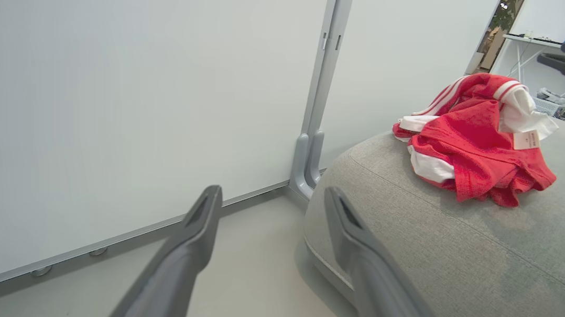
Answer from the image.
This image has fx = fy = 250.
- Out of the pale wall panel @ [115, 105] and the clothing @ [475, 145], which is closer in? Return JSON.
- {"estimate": "clothing"}
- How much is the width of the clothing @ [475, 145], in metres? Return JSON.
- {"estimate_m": 0.168}
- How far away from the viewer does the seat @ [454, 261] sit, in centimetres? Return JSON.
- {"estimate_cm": 33.6}
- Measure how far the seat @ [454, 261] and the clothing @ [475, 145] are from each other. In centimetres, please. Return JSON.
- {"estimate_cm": 17.3}
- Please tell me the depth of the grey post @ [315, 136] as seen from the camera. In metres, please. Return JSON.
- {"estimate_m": 0.789}
